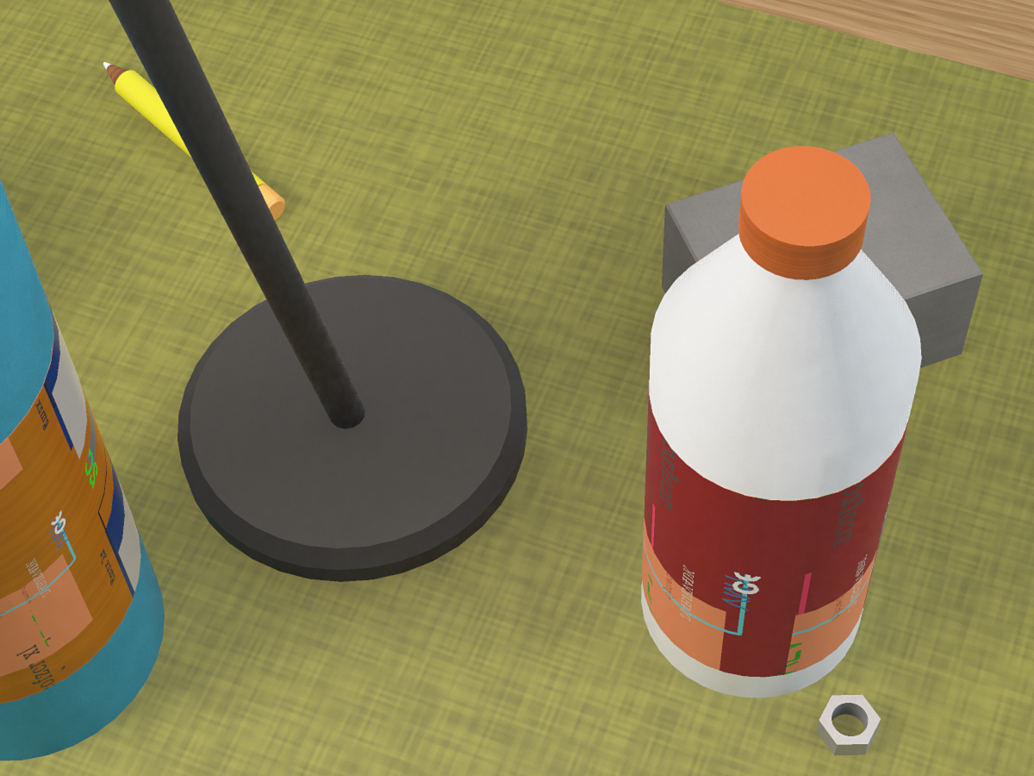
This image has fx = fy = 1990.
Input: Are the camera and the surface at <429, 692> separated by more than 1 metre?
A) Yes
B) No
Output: B
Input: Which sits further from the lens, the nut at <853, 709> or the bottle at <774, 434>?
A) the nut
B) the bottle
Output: A
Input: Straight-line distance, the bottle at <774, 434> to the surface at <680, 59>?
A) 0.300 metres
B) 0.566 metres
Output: A
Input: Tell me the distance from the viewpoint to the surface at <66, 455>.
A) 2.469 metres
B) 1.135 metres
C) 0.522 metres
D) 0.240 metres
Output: C
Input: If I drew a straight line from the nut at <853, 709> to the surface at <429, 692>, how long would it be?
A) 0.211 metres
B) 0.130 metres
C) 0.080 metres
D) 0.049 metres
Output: B
